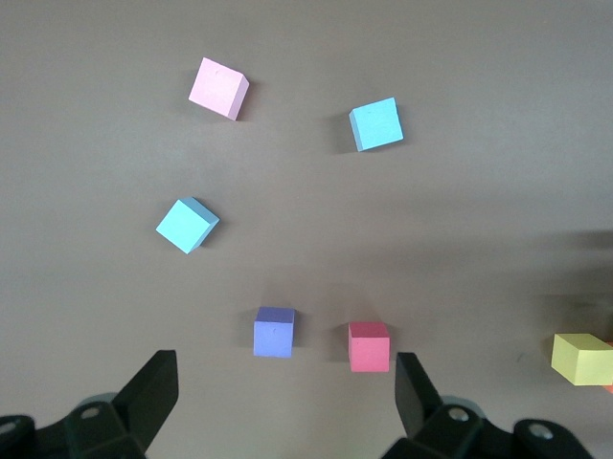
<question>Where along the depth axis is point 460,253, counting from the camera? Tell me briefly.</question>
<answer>About 620 millimeters from the camera.</answer>
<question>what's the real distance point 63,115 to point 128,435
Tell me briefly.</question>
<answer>Best guess: 654 millimeters.</answer>
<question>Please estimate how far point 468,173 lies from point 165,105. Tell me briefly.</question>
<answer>Just about 497 millimeters.</answer>
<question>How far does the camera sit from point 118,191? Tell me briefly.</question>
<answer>Roughly 609 millimeters from the viewpoint.</answer>
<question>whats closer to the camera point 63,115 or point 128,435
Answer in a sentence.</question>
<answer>That's point 128,435.</answer>
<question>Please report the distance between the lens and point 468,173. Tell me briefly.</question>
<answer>Depth: 597 millimeters.</answer>
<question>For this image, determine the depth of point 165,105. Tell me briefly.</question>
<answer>Estimated at 584 millimeters.</answer>
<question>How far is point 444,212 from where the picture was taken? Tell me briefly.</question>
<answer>Roughly 608 millimeters.</answer>
